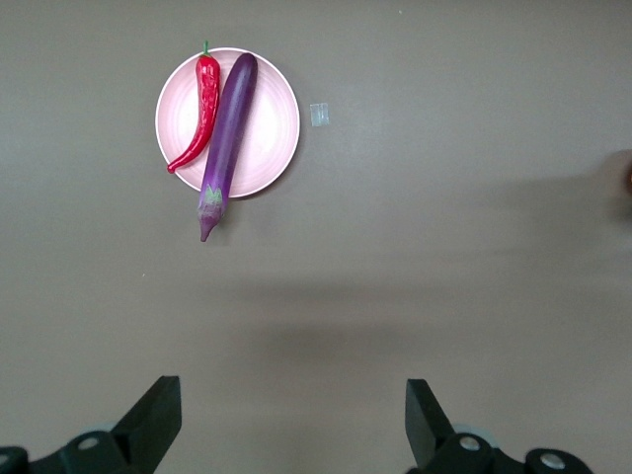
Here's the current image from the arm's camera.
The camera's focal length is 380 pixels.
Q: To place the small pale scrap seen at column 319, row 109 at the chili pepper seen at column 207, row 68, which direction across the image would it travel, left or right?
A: Left.
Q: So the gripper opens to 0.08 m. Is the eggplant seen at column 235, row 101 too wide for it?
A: No.
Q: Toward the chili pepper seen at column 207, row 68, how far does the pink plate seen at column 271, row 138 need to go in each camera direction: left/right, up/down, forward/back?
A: Left: 0.079 m, up: 0.084 m, back: 0.034 m.
